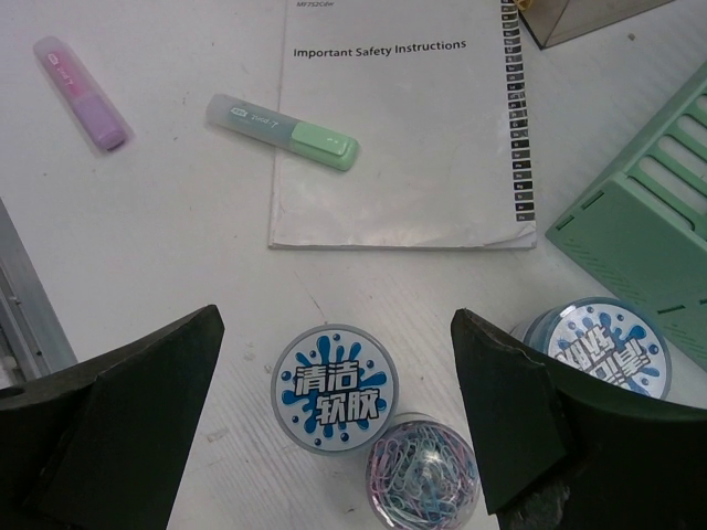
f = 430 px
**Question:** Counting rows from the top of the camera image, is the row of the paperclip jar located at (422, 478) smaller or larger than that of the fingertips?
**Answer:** larger

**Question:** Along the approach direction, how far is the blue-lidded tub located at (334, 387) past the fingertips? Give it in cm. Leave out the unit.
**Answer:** 0.9

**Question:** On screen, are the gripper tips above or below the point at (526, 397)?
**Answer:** above

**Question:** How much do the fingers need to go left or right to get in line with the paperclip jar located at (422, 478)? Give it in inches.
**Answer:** right: 1.6

